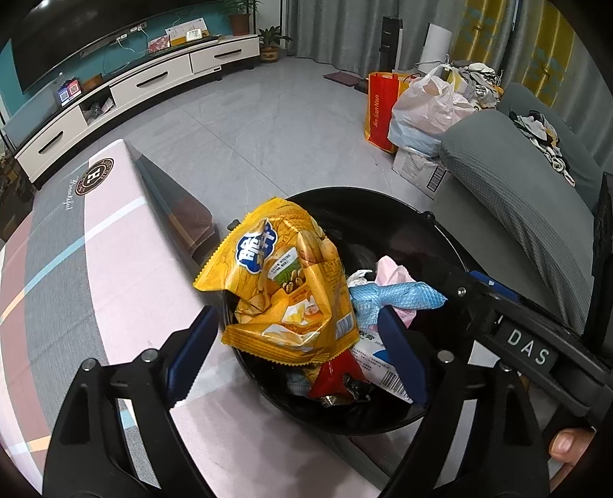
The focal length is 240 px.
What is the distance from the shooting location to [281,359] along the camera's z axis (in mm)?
138

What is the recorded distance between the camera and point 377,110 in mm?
838

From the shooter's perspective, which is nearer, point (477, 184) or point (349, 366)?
point (349, 366)

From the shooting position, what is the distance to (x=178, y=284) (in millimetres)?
178

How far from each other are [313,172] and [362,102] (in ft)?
2.706

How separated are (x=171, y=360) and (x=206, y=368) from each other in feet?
0.312

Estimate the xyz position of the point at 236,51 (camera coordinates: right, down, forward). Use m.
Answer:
(-0.476, -1.526, 1.337)

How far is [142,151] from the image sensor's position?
37.86 inches

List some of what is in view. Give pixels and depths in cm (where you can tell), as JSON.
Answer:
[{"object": "chip bag", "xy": [286, 291], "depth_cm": 17.1}, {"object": "pink desk", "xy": [115, 276], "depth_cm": 17.7}, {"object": "blue cloth", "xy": [395, 299]}]

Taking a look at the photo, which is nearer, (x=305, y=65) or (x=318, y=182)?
(x=318, y=182)

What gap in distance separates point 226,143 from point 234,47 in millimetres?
1139

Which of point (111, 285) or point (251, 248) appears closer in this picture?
point (251, 248)

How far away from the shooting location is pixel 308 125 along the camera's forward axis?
105.9 cm

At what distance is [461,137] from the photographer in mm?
431

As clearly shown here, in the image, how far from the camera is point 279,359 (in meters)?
0.138

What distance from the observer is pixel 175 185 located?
1.542 feet

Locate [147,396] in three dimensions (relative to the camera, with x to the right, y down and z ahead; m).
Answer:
(-0.043, 0.043, 0.047)

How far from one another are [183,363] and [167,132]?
1.355 metres
